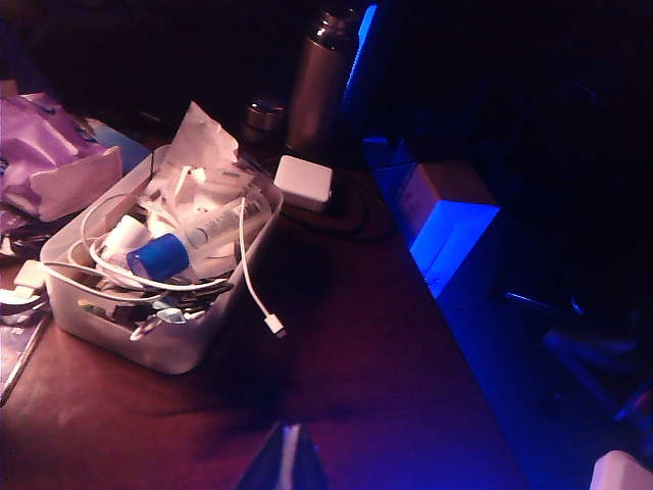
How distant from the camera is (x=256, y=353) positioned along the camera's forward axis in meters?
0.469

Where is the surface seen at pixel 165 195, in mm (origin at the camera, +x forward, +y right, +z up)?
(475, -173, 52)

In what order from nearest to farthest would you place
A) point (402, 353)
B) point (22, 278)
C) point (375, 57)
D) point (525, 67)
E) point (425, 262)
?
point (22, 278) < point (402, 353) < point (425, 262) < point (375, 57) < point (525, 67)

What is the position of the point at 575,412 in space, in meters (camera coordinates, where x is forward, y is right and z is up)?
(1.484, 0.767, -0.531)

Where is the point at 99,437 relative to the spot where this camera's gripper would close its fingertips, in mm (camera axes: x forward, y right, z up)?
(283, -182, -117)

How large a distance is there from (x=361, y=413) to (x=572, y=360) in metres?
0.203

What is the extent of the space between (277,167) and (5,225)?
0.336 m

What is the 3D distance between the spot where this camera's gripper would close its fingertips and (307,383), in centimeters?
38.2

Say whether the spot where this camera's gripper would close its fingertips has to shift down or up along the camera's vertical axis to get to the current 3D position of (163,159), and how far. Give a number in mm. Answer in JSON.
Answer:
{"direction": "up", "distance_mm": 132}

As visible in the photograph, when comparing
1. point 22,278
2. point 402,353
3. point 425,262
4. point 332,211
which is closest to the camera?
point 22,278

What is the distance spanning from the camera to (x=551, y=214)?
200.6 cm

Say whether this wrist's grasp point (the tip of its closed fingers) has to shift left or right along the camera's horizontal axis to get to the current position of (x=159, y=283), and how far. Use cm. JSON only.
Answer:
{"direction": "left", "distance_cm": 14.4}

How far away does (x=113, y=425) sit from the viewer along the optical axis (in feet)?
1.270

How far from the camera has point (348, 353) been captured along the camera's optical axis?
50.1cm

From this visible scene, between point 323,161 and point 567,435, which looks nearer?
point 323,161

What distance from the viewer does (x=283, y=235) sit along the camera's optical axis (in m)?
0.596

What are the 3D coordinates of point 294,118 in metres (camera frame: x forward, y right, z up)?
(0.682, -0.060, 0.187)

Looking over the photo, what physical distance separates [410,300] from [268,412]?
0.772 feet

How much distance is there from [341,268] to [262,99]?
283 millimetres

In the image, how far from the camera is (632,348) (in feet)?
1.322

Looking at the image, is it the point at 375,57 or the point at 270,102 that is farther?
the point at 375,57

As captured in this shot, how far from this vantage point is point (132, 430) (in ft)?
1.274

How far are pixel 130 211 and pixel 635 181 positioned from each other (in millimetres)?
1910

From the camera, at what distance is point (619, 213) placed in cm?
185.3

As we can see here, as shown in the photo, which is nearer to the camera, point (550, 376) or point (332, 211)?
point (332, 211)

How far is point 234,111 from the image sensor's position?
751 mm

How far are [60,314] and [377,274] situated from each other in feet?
1.153
